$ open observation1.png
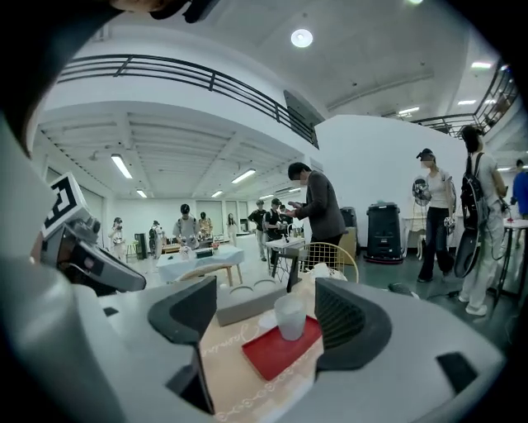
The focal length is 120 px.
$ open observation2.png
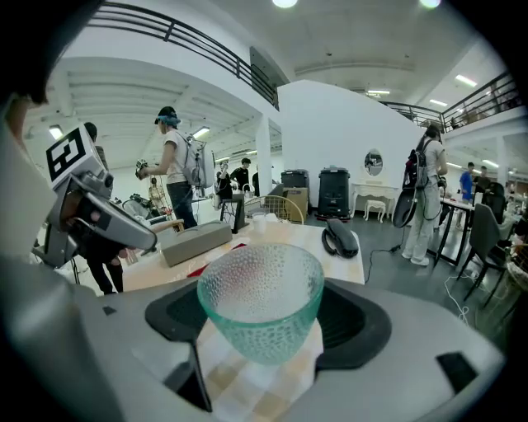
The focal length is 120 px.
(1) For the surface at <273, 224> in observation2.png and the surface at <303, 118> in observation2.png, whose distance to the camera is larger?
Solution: the surface at <303, 118> in observation2.png
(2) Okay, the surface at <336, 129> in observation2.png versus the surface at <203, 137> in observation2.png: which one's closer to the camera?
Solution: the surface at <336, 129> in observation2.png
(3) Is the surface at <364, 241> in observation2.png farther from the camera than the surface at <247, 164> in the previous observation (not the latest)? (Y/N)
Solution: N
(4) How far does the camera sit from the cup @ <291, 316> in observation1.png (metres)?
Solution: 0.23 meters
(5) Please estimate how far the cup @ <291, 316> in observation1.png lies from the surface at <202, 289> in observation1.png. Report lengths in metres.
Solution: 0.26 meters
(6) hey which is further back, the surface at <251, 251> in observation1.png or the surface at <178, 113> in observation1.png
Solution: the surface at <251, 251> in observation1.png
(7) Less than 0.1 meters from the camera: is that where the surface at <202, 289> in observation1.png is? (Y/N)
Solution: Y
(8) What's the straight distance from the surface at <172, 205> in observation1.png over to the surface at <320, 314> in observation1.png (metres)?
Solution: 6.12 meters
